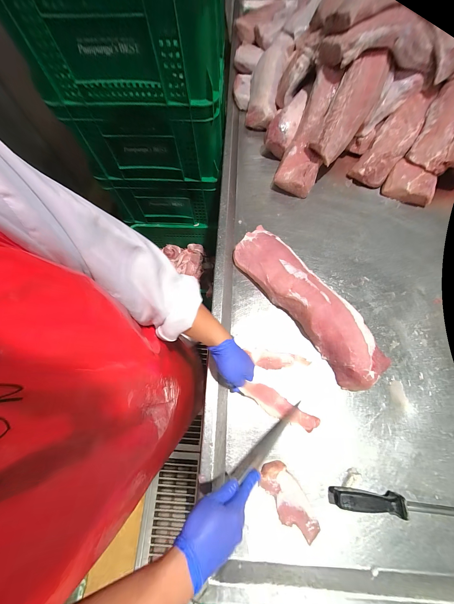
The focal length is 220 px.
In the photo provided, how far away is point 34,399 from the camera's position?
0.17 metres

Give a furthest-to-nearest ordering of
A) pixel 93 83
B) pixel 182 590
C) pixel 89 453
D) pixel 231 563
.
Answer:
pixel 93 83, pixel 231 563, pixel 182 590, pixel 89 453

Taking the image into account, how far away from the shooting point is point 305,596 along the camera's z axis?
1.209 feet

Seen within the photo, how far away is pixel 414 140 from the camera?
27.71 inches

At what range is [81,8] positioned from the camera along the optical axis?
1.593 ft

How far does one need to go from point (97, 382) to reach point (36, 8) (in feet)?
2.65

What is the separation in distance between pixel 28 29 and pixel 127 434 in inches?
35.71

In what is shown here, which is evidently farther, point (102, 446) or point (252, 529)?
point (252, 529)

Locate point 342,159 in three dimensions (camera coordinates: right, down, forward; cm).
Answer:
(41.5, -51.4, 80.6)

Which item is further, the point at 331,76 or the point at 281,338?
the point at 331,76

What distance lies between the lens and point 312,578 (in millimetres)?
386

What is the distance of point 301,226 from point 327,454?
1.971ft

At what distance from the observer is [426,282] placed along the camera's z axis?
2.014 feet

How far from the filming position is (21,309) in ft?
0.55

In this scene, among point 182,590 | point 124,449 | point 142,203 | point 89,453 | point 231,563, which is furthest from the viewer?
point 142,203

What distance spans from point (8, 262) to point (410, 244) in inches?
34.40

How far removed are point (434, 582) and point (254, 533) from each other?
0.31 m

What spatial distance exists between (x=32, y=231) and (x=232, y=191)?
0.64m

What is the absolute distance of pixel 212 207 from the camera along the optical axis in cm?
100.6

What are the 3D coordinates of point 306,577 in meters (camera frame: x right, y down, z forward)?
(0.138, 0.476, 0.386)

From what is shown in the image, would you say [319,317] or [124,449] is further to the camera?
[319,317]

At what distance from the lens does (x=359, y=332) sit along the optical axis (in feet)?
1.63

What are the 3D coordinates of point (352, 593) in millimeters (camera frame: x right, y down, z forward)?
(209, 487, 373)
